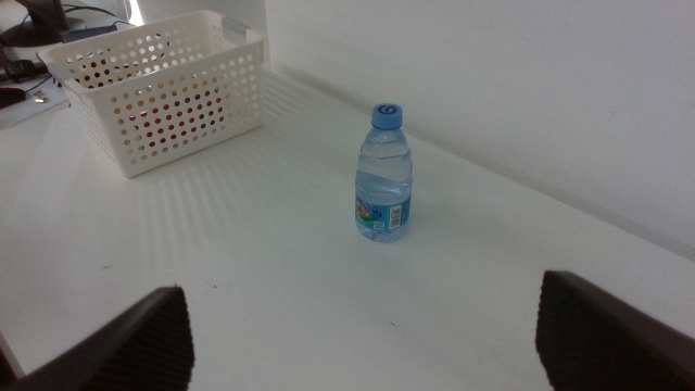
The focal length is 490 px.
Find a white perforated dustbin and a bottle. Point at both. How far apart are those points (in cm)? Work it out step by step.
White perforated dustbin: pixel (164, 91), depth: about 66.1 cm
Bottle: pixel (386, 179), depth: about 53.0 cm
Gap in the image plane: about 31.1 cm
Depth gap = 66.1 - 53.0 = 13.1 cm
Total distance = sqrt(gap in the image plane^2 + depth gap^2) = sqrt(31.1^2 + 13.1^2) = 33.7 cm
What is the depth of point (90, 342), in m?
0.09
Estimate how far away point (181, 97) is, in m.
0.69
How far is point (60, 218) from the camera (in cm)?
63.4
